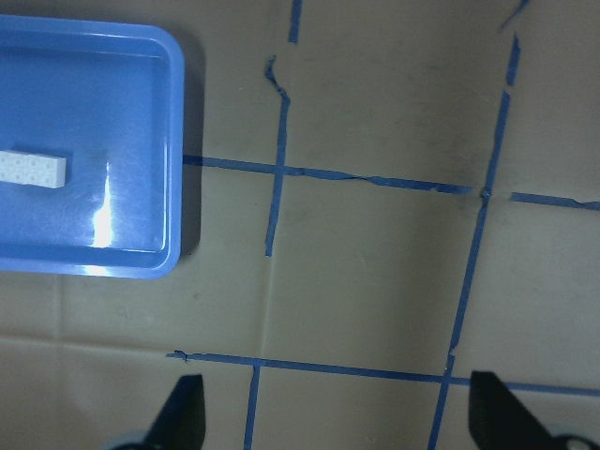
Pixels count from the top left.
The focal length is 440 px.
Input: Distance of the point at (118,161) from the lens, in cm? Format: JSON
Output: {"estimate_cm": 49.0}
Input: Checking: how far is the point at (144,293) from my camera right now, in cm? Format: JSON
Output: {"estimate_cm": 52.4}
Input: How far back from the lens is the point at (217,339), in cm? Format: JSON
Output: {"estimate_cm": 53.6}
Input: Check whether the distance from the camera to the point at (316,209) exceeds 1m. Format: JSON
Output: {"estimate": false}
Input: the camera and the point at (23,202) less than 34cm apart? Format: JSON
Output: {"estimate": false}
